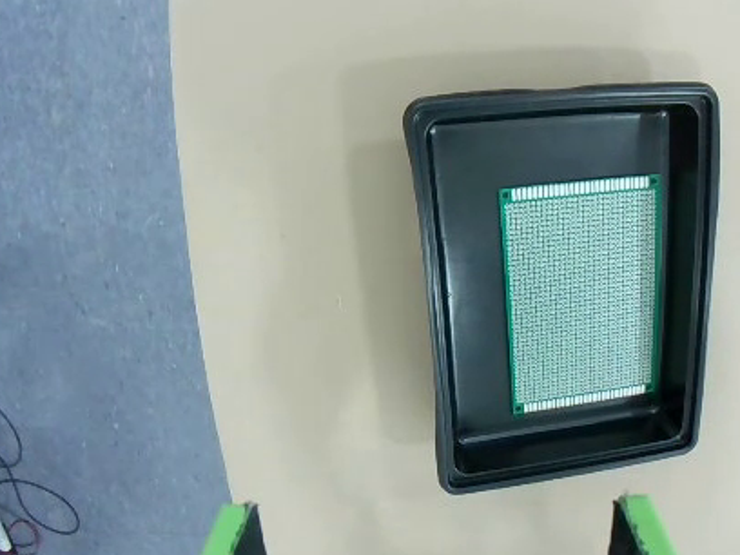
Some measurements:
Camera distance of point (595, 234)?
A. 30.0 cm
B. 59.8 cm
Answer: A
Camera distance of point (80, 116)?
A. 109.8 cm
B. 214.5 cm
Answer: A
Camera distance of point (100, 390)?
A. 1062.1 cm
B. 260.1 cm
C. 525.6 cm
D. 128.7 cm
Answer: D
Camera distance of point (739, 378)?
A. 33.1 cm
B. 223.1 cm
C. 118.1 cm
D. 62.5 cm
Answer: A
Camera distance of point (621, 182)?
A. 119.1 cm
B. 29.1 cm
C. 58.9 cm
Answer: B
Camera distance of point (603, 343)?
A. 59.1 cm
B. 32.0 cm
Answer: B
